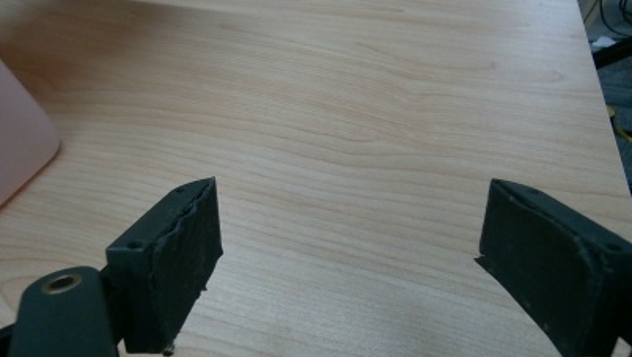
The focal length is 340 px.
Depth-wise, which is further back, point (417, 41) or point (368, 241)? point (417, 41)
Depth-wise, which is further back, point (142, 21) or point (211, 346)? point (142, 21)
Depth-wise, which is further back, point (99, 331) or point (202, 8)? point (202, 8)
